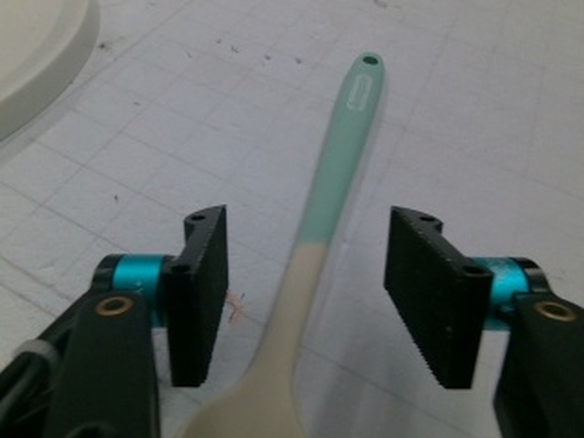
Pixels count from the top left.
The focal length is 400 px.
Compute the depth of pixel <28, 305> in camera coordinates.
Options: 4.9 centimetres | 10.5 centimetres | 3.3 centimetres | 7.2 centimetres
10.5 centimetres
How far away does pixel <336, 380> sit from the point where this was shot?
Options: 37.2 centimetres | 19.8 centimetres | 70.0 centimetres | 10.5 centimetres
10.5 centimetres
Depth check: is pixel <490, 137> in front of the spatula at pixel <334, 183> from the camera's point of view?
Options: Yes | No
No
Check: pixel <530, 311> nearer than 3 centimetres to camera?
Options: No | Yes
No
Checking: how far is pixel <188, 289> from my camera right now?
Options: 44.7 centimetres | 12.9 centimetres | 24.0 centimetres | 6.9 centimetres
6.9 centimetres
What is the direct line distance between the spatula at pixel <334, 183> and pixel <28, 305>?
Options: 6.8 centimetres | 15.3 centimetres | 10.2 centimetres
10.2 centimetres
